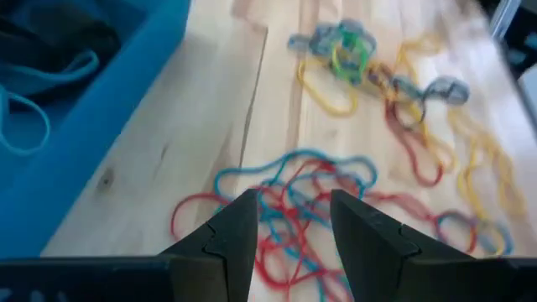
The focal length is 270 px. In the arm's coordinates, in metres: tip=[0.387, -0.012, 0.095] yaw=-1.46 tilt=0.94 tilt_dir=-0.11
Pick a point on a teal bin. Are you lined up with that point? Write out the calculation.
Teal bin: pixel (44, 177)
Spot straight below the gripper: (248, 249)
Offset right in the picture ~ -0.106 m
Offset up in the picture ~ 0.013 m
Picture right, in the arm's axes = (cos(yaw), sin(yaw)) = (cos(-1.46), sin(-1.46)) = (0.111, -0.994)
Picture up, in the arm's axes = (-sin(yaw), cos(yaw)) = (0.994, 0.111)
Move = offset right * picture right + offset up * picture up = -0.106 * (0.111, -0.994) + 0.013 * (0.994, 0.111) = (0.001, 0.107) m
Goal = tip + move = (0.387, -0.012) + (0.001, 0.107) = (0.388, 0.095) m
Distance to move = sqrt(0.001**2 + 0.107**2) = 0.107 m
Lined up (within 0.02 m)? 0.107 >= 0.02, so no
